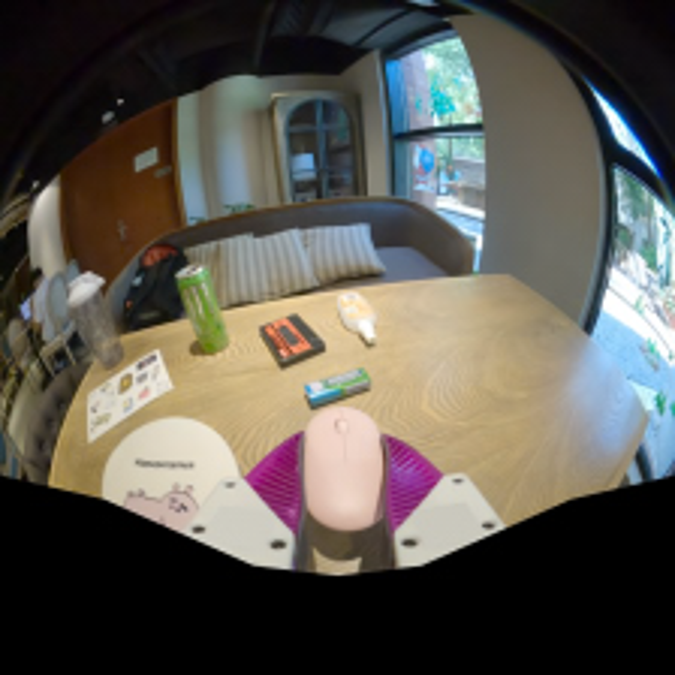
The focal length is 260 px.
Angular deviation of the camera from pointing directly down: 54°
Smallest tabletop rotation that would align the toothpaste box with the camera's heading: 69°
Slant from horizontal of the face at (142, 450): 0°
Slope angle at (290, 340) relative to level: 1°
